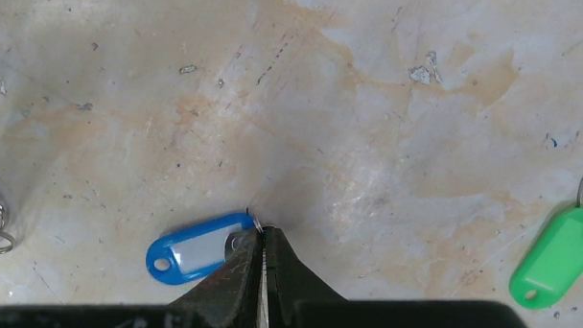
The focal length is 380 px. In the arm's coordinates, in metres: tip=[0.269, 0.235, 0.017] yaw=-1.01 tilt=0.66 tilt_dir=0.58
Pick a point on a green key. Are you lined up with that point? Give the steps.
Green key: at (551, 266)
Going straight down, the gripper lands at: (267, 231)
Error right in the image ≈ 0.117 m
Error up in the image ≈ -0.012 m
Image right, in the arm's axes = (cos(yaw), sin(yaw)) = (cos(-1.01), sin(-1.01)) = (0.532, -0.847)
Image up, in the arm's axes = (-sin(yaw), cos(yaw)) = (0.847, 0.532)
Move = error right × image right + error up × image up = 0.117 × (0.532, -0.847) + (-0.012) × (0.847, 0.532) = (0.052, -0.105) m
New position = tip + move = (0.269, 0.235) + (0.052, -0.105) = (0.321, 0.130) m
Length of the move = √(0.052² + (-0.105)²) = 0.117 m
Lined up (within 0.02 m)? 0.117 ≥ 0.02, so no
